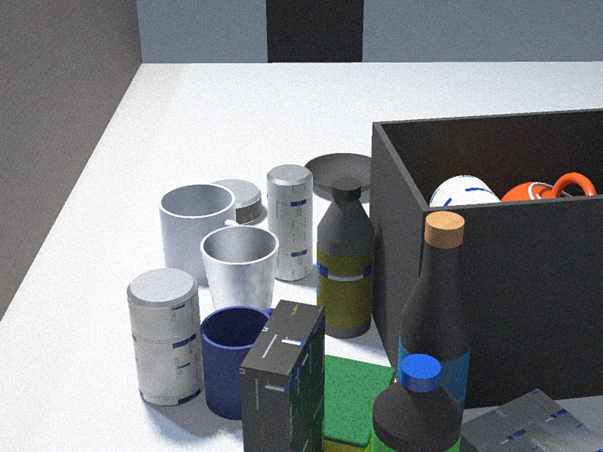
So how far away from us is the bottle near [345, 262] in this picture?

~87.2 cm.

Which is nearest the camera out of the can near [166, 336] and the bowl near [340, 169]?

The can.

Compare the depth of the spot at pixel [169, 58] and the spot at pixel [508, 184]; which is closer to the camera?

The spot at pixel [508, 184].

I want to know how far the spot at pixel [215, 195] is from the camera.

~105.4 cm.

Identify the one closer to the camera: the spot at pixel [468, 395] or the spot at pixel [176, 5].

The spot at pixel [468, 395].

